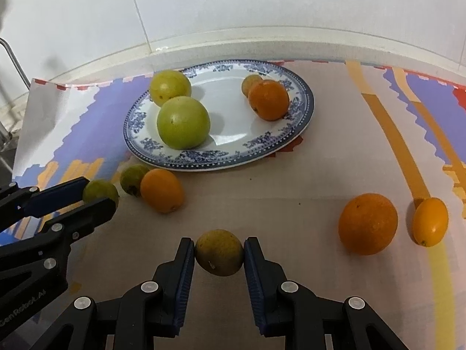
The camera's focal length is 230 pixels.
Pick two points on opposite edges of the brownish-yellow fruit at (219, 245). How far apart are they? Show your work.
True span: about 2.5 cm
Opposite edges: (219, 229), (219, 276)
Apparent span = 276 - 229 = 47 px
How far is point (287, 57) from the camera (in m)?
0.293
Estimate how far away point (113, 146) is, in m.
0.246
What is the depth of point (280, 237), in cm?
14.9
